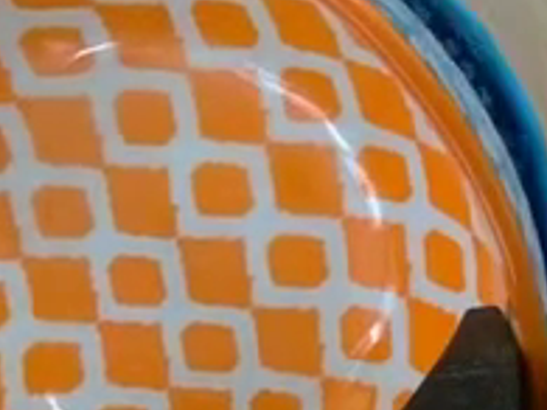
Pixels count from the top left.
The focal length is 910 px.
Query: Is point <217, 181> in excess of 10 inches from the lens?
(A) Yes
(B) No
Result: B
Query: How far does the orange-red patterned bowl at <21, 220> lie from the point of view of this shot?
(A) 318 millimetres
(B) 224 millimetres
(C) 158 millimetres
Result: C
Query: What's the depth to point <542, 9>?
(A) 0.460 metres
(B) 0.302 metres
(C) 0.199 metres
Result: C
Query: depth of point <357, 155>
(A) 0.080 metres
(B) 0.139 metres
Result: B
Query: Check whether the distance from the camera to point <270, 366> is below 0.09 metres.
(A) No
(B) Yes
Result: A
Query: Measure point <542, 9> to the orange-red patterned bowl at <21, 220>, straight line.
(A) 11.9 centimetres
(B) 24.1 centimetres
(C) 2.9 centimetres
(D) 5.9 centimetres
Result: A
